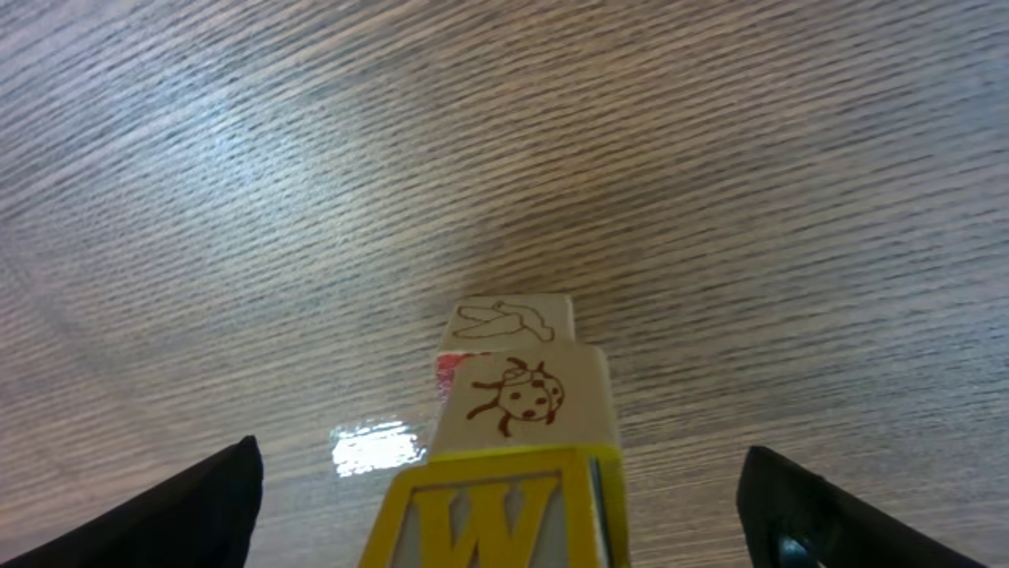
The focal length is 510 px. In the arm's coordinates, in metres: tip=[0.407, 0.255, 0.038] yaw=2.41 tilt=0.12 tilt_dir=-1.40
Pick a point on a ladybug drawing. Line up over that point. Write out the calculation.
Ladybug drawing: pixel (530, 388)
Where the gripper would land: (516, 350)
Gap right in the picture ≈ 0.006 m
Gap up in the picture ≈ 0.017 m, after correcting for the viewing angle (in raw pixels, the point is below the landing spot)
Picture right, in the arm's axes = (cos(yaw), sin(yaw)) = (cos(2.41), sin(2.41)) = (-0.744, 0.668)
Picture up, in the arm's axes = (-sin(yaw), cos(yaw)) = (-0.668, -0.744)
Move = gap right × picture right + gap up × picture up = 0.006 × (-0.744, 0.668) + 0.017 × (-0.668, -0.744) = (-0.016, -0.009) m
Target = tip + move = (0.407, 0.255) + (-0.016, -0.009) = (0.391, 0.246) m
Length of the move = √((-0.016)² + (-0.009)²) = 0.018 m
Lined up to begin with (within 0.02 m)? 0.018 < 0.02, so yes
